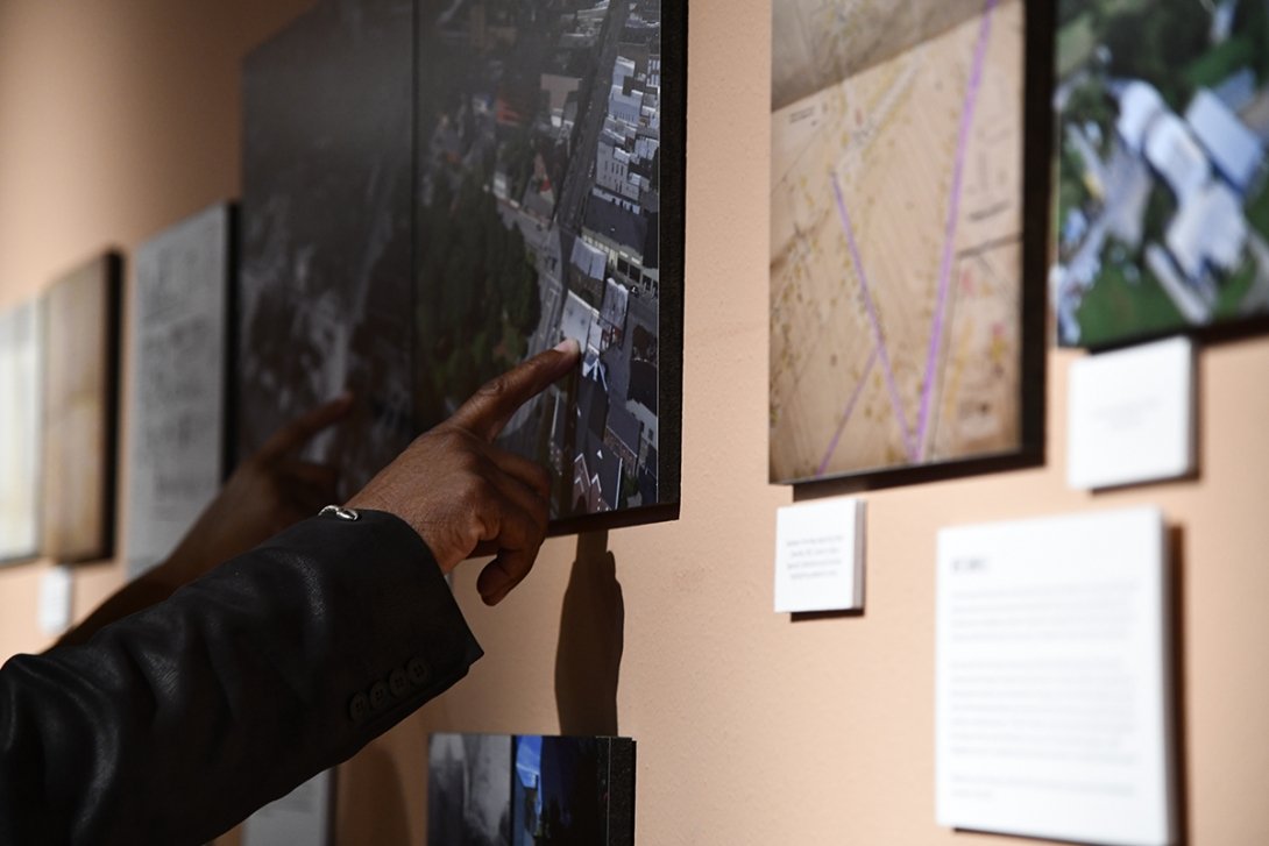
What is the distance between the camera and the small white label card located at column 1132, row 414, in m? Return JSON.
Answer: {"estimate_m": 1.637}
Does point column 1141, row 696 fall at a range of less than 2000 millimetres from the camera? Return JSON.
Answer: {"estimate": true}
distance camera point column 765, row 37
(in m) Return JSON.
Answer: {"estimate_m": 1.986}
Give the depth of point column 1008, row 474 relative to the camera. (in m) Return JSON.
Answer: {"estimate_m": 1.728}
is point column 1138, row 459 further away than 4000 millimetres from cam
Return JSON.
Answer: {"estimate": false}
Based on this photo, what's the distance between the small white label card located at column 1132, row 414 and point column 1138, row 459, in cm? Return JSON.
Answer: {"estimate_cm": 2.9}
